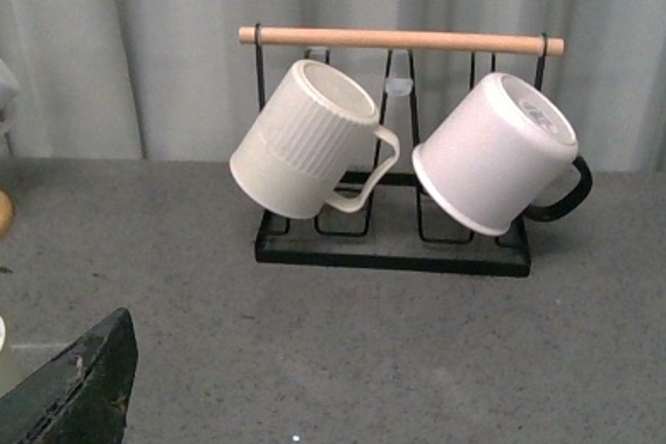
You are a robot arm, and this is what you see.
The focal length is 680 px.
Prompt: Estimate how much forward motion is left before the fingertips draw even with the cup located at 316,127. Report lengths in millimetres.
Response: 353 mm.

Prompt: The smooth white mug located at 506,140, relative to the gripper: left side or right side?
Response: Right.

Prompt: What lateral offset separates the cup located at 316,127 from the gripper's fingertips? Report lengths in millimetres.
Response: 30 mm to the left.

